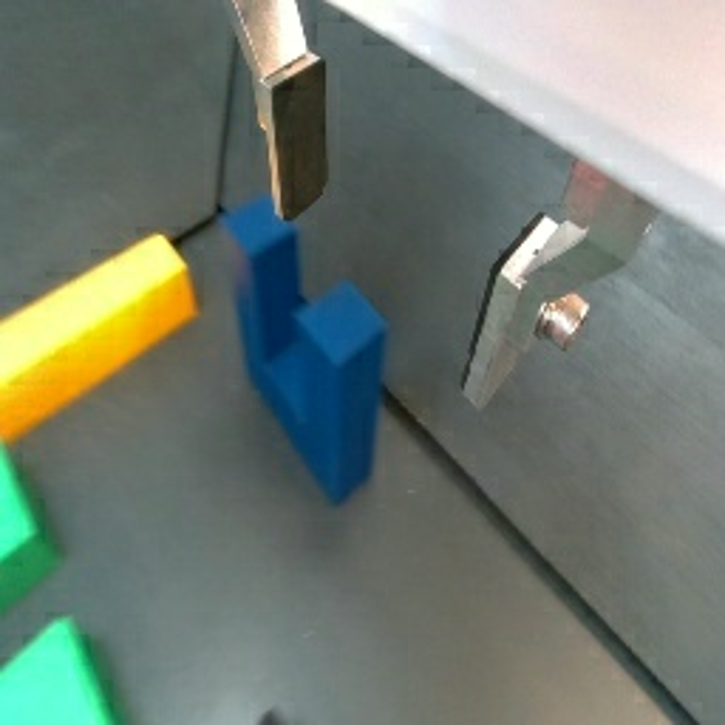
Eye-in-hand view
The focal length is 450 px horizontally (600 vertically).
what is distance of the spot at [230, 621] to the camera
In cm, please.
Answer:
23
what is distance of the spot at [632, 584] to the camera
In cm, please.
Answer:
22
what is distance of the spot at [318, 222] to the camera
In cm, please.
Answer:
34
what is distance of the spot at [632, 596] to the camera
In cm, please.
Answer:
22
